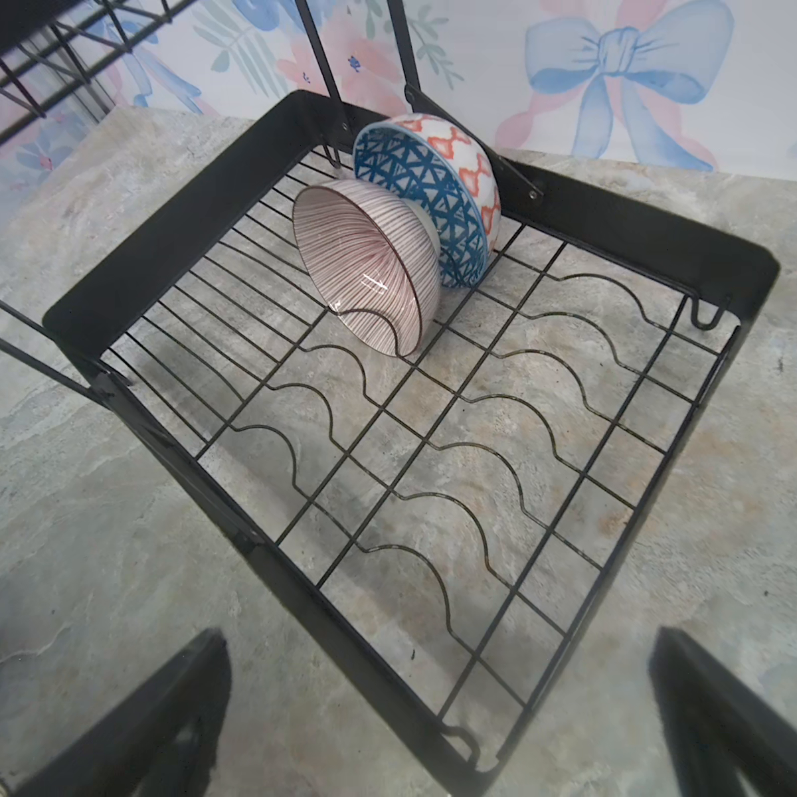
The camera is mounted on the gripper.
[request] In this frame, does nudging the pink striped bowl at column 363, row 269 right put more distance between it and the gripper?
Options: Yes | No
[reply] No
[request] For the pink striped bowl at column 363, row 269 to reach the location of the blue patterned bowl at column 424, row 186, what distances along the camera's left/right, up/down and forward/back are needed?
Options: right: 5 cm, then up: 3 cm, then back: 6 cm | left: 5 cm, then down: 3 cm, then back: 6 cm | left: 5 cm, then up: 3 cm, then back: 6 cm | right: 5 cm, then down: 3 cm, then back: 6 cm
[reply] right: 5 cm, then up: 3 cm, then back: 6 cm
